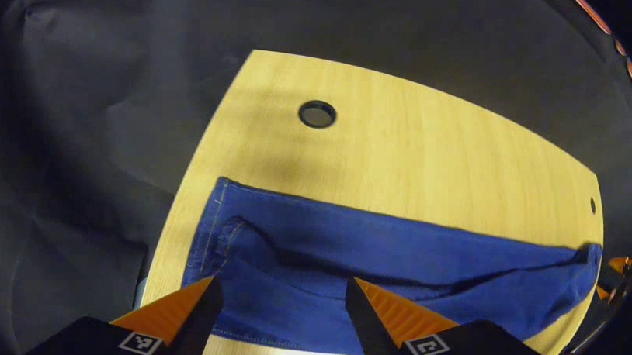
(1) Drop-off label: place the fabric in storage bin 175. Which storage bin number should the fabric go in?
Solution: Bin 175
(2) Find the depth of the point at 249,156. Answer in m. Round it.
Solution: About 0.32m
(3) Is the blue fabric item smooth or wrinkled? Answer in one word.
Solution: Wrinkled
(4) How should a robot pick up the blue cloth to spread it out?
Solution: Pinch it by a corner or edge and pull it gently flat.
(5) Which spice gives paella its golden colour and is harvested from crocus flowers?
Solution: Saffron
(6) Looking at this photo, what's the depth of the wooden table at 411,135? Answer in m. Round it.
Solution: About 0.38m
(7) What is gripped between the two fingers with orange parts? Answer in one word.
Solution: Nothing
